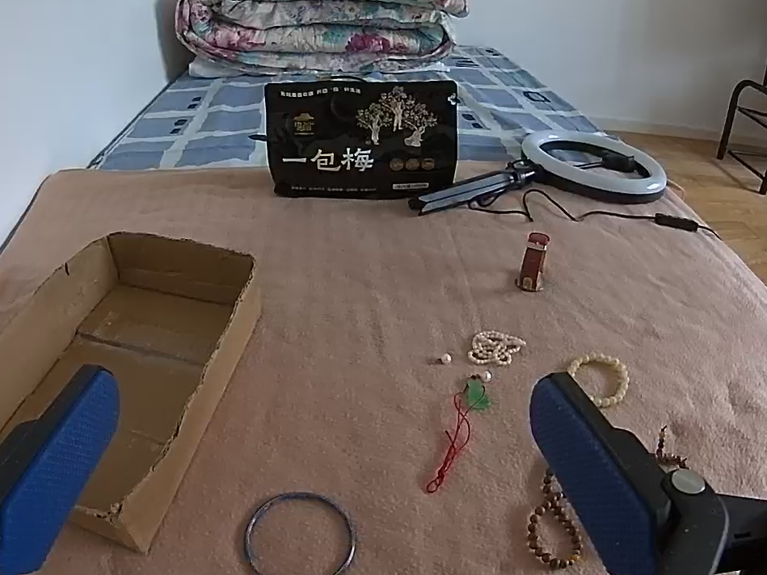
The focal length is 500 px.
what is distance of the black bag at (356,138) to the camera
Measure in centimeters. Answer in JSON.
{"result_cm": 60.1}
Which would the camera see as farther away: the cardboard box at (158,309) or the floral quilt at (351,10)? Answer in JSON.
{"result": "floral quilt"}
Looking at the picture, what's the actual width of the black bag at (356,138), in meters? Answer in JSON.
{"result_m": 0.146}
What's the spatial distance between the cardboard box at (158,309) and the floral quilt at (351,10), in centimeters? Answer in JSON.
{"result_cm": 98.0}
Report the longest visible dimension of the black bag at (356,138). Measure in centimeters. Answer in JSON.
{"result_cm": 23.4}
